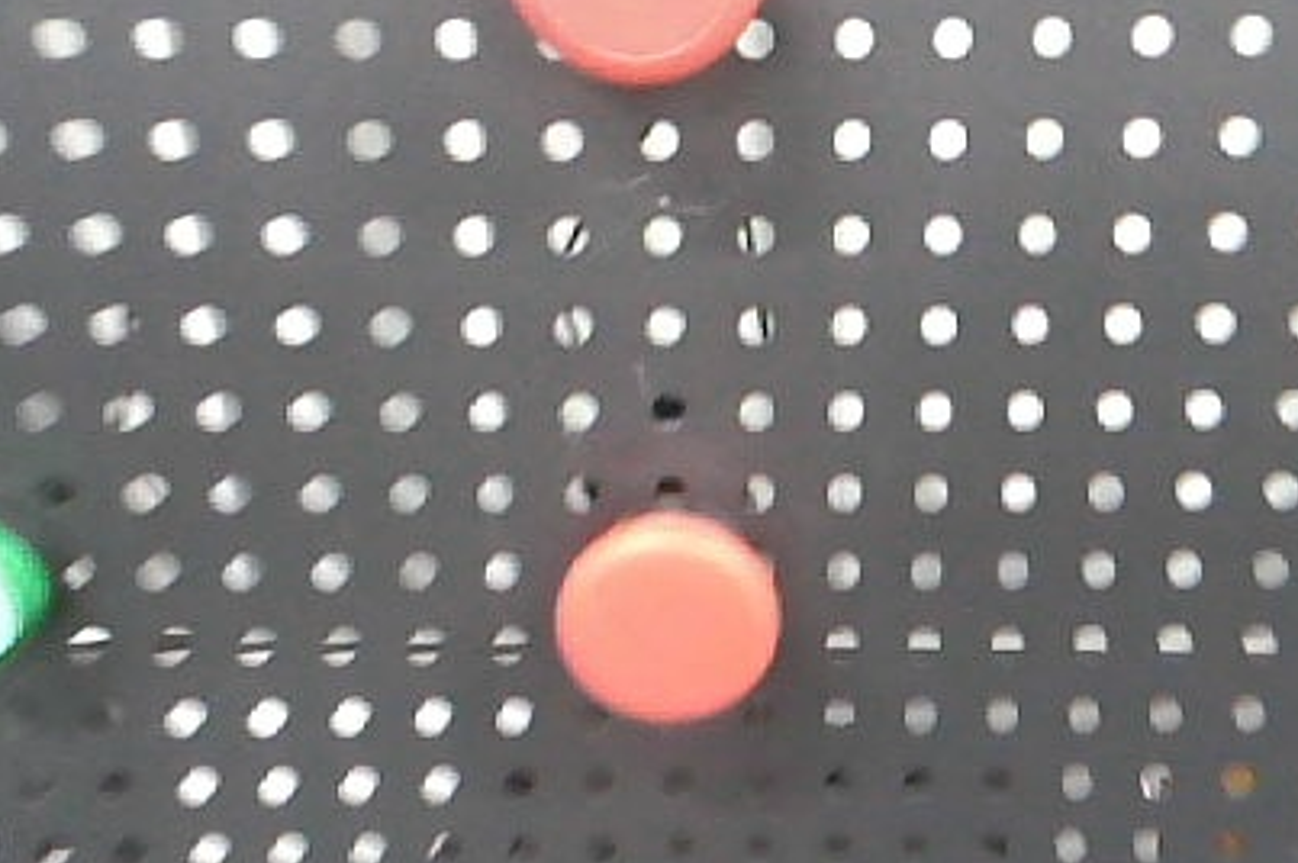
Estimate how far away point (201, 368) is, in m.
0.28
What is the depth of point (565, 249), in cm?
26.9
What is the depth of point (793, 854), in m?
0.32
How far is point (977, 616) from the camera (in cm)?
29.9
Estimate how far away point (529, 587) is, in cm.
29.8
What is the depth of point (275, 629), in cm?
30.0
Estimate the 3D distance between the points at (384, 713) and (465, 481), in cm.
5.2
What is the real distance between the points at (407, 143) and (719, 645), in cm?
9.9
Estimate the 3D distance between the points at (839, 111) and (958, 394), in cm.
5.3
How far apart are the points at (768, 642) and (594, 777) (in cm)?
6.0
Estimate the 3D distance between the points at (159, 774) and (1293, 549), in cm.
22.4
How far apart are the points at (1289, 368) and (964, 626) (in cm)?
7.4
